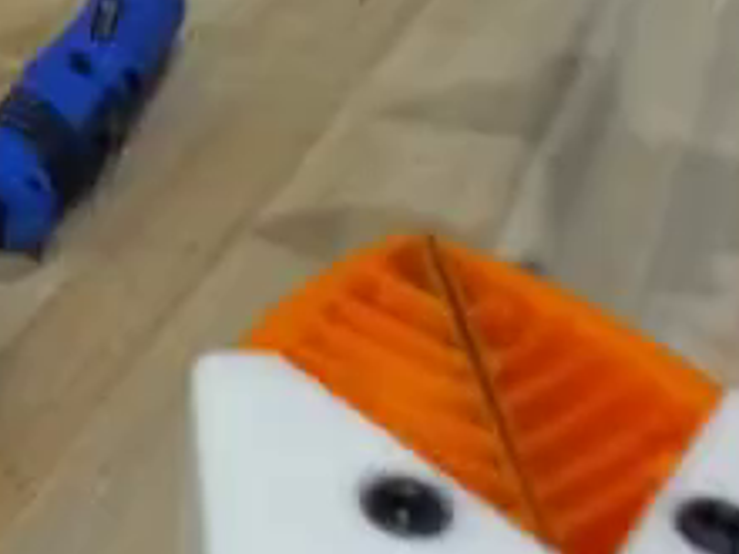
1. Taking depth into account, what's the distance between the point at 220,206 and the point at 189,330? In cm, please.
8.0 cm
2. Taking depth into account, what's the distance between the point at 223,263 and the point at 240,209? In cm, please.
3.8 cm
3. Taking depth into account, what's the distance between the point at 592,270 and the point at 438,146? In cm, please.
9.7 cm
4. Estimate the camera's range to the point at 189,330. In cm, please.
43.4 cm
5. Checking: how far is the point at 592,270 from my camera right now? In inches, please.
19.6 in
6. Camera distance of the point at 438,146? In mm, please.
557 mm
